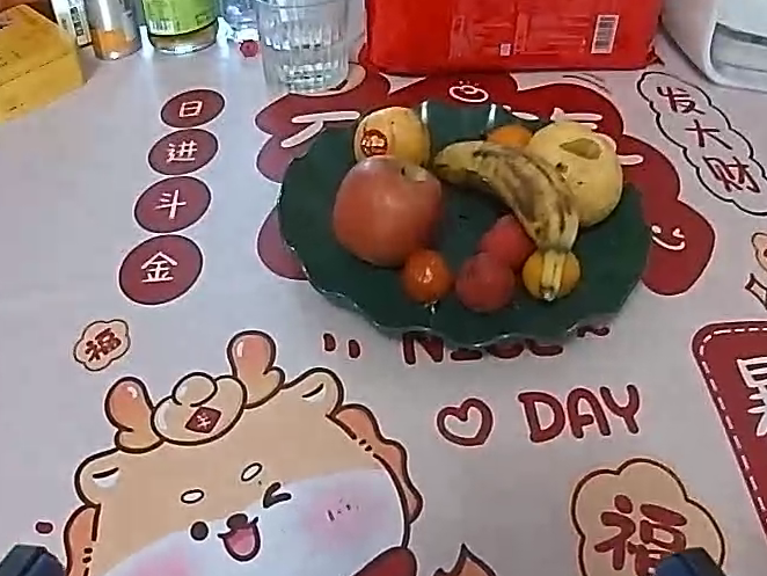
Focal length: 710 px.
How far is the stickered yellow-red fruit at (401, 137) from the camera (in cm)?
46.7
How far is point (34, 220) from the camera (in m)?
0.49
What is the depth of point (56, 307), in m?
0.43
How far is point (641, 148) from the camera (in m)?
0.53
